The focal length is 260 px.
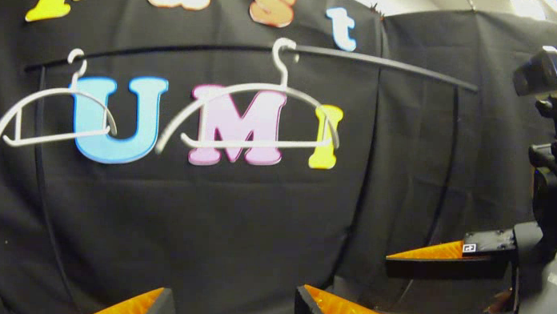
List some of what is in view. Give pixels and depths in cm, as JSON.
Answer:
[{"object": "dark rail", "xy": [378, 61], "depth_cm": 37.2}]

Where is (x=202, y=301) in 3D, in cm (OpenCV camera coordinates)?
(-28.7, 67.6, 86.3)

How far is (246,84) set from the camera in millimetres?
876

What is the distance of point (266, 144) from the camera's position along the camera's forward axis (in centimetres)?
88.1

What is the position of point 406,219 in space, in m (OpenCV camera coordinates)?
(0.604, 0.309, 1.054)

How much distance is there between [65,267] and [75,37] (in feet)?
3.104

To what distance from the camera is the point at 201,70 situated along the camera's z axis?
31.19 inches

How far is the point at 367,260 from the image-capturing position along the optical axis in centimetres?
116.8

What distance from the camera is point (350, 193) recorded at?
1.171 metres

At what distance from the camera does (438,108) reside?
3.134 ft

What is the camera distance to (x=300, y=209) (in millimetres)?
1027

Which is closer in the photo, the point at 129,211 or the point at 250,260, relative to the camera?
the point at 129,211

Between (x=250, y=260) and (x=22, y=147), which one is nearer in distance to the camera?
(x=22, y=147)

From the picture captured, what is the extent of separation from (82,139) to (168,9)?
0.593m

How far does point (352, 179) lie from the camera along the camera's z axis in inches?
46.02

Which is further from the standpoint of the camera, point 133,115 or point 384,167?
point 384,167

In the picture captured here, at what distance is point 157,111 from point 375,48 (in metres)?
1.124

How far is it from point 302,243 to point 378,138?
0.665m
